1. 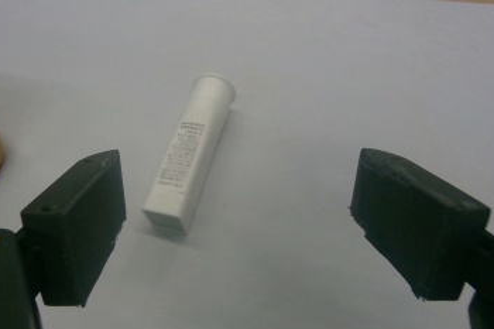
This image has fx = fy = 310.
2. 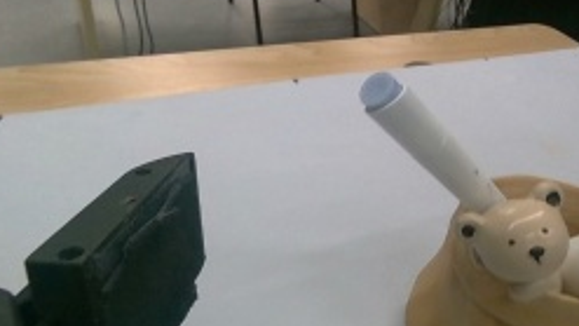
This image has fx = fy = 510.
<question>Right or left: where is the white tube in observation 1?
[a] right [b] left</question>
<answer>b</answer>
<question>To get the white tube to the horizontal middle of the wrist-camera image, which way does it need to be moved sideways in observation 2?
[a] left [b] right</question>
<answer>a</answer>
